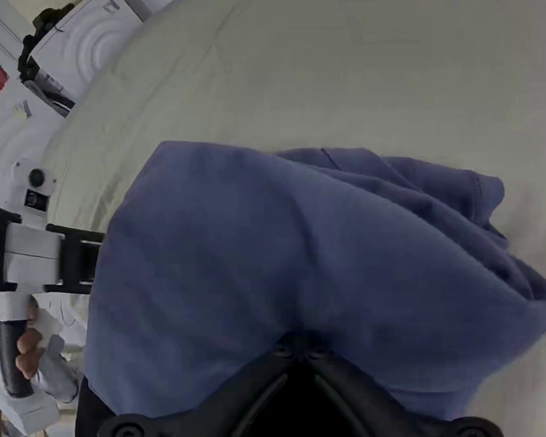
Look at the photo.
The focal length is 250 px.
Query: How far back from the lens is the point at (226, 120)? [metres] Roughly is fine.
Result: Approx. 0.20 m.
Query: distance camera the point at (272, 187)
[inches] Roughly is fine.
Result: Approx. 5 in.
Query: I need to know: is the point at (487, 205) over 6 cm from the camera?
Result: Yes.
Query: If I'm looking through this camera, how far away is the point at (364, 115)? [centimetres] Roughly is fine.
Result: Approx. 14 cm.
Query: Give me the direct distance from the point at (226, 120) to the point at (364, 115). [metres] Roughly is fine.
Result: Approx. 0.11 m.
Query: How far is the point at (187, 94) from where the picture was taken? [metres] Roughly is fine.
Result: Approx. 0.25 m.
